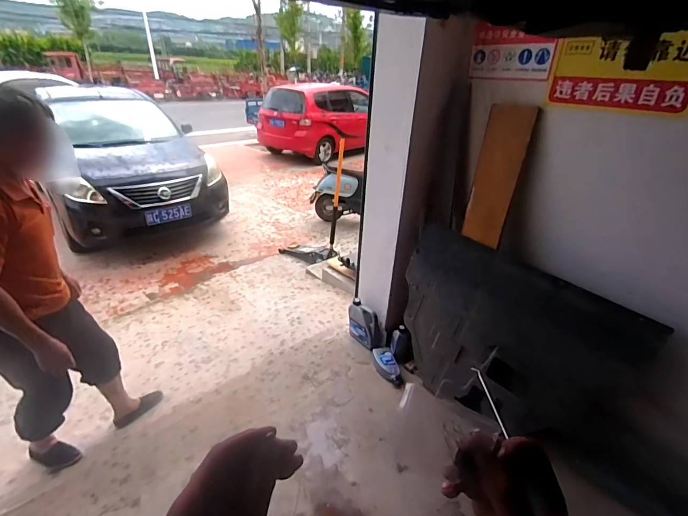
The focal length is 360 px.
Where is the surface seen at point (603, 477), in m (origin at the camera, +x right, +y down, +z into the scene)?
(1.110, 0.943, 1.559)

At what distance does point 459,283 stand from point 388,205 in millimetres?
556

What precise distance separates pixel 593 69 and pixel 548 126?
0.844ft

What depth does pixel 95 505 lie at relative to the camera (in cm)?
145.4

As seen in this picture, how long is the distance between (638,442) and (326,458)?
4.360ft

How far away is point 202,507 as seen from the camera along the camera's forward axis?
0.857 feet

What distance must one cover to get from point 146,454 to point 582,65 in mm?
2470

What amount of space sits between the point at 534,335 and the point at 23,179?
2.074 meters

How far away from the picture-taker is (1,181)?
107.9 centimetres

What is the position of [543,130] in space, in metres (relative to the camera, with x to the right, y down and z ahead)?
(0.900, -0.578, 1.662)

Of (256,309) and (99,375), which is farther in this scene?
(256,309)

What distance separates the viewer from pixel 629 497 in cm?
150.7

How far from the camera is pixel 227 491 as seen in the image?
0.271 m

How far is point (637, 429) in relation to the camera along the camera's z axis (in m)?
1.528

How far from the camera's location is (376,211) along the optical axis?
6.754 feet

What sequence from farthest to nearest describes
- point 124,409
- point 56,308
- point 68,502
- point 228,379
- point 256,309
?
point 256,309, point 228,379, point 124,409, point 68,502, point 56,308

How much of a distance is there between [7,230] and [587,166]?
7.275 ft

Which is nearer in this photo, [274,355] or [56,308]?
[56,308]

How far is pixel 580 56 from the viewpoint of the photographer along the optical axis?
1.439 metres

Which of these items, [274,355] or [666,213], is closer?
[666,213]

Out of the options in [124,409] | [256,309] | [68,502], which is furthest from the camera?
[256,309]

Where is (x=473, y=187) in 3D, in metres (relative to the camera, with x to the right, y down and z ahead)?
(0.628, -0.340, 1.769)

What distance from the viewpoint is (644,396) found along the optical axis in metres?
1.517
